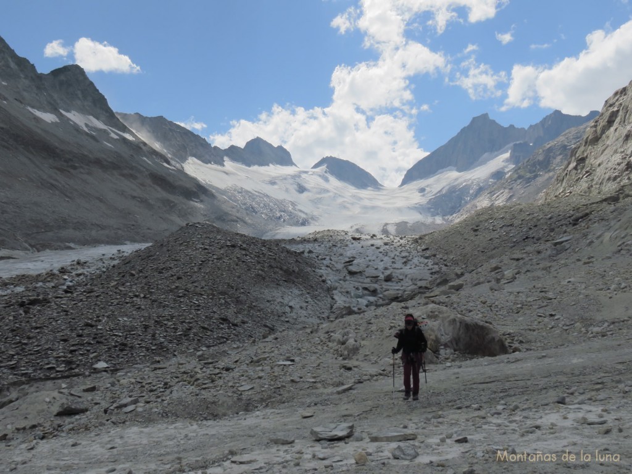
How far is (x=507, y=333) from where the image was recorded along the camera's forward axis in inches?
541

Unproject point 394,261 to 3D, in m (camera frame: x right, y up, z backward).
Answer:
(4.81, -1.54, -30.55)

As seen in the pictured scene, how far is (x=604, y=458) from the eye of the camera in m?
5.10

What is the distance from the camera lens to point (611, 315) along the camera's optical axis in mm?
13695

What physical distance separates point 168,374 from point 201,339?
12.9ft

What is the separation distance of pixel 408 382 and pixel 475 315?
274 inches

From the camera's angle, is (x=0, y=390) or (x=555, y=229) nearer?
(x=0, y=390)

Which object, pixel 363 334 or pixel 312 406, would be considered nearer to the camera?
pixel 312 406

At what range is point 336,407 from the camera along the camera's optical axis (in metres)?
9.52

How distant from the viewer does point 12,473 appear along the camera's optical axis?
7676 millimetres

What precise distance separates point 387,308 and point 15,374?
11.7 metres

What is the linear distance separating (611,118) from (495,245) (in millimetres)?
19076

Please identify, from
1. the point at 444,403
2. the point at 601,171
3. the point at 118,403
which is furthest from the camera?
the point at 601,171

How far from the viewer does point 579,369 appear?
945cm

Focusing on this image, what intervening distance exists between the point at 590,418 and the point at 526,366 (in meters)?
3.88

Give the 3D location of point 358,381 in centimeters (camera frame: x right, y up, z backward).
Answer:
(97, -332, -1141)

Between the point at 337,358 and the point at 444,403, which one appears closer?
the point at 444,403

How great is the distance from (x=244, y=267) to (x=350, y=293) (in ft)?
19.6

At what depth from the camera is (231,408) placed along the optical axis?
34.2ft

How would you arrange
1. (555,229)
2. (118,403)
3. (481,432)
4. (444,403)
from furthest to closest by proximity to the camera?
(555,229)
(118,403)
(444,403)
(481,432)

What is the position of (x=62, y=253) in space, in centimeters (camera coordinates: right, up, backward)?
(-1899, -127, -3706)

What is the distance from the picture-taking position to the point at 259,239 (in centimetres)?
2941

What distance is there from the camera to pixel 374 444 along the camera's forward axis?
6660 millimetres
